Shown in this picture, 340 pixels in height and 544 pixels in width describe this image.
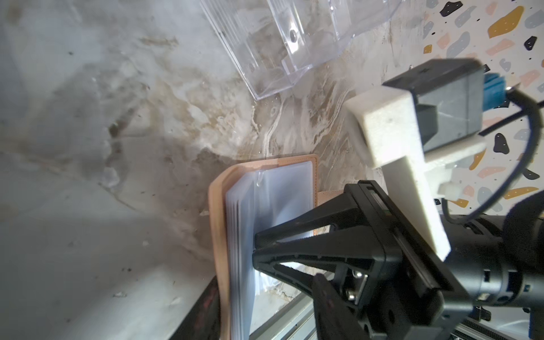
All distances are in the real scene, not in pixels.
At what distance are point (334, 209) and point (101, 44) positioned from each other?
0.15 m

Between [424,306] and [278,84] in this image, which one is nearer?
[424,306]

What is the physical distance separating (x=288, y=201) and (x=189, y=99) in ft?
0.37

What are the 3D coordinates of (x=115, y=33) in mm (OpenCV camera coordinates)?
(-69, -61, 86)

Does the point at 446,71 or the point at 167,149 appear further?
the point at 167,149

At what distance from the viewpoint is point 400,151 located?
0.09 meters

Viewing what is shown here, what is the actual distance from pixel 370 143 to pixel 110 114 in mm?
118

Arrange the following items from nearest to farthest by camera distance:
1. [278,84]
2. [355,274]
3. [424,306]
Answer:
[424,306], [355,274], [278,84]

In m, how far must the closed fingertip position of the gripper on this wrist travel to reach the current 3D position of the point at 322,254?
0.04

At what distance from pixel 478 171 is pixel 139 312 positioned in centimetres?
76.7

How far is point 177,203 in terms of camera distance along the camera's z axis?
0.368 feet

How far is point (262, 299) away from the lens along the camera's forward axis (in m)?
0.17

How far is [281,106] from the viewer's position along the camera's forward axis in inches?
6.45

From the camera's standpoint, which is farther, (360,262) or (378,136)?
(360,262)

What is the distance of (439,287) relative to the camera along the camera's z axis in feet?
0.30

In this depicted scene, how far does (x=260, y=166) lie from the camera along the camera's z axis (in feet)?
0.50

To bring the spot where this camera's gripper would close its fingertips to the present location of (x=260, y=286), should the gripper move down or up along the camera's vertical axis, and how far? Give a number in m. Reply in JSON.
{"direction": "down", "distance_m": 0.037}

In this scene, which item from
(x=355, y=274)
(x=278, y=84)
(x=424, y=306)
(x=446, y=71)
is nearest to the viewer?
(x=446, y=71)

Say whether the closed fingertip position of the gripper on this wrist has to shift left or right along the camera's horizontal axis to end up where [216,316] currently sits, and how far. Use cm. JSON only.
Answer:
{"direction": "left", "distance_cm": 2.1}

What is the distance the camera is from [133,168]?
96 millimetres

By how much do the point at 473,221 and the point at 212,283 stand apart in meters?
0.18

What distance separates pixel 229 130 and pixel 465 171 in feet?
2.32

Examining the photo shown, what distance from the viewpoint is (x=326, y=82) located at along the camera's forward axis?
0.21m

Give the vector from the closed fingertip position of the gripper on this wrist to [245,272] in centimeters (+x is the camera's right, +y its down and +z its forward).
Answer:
(-1.2, -0.1, 1.5)

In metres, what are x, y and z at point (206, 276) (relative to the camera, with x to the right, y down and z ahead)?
(-0.042, 0.062, 0.130)

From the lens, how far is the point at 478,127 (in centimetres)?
8.1

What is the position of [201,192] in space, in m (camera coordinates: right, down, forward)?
(-0.043, 0.008, 0.121)
